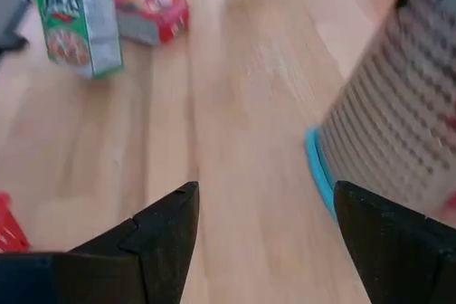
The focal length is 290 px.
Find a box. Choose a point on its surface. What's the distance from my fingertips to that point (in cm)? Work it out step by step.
Where the fingertips would meet: at (265, 193), depth ≈ 10.9 cm
Box: at (74, 0), depth ≈ 26.5 cm
Ahead = object depth - fingertip depth = 26.5 - 10.9 = 15.6 cm
Right of the fingertips ≈ -15.9 cm
Down from the fingertips ≈ -14.9 cm
Total distance = sqrt(ahead^2 + right^2 + down^2) = sqrt(15.6^2 + (-15.9)^2 + (-14.9)^2) = 26.8 cm
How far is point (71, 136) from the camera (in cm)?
29.0
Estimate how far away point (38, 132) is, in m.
0.291
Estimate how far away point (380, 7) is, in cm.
48.0
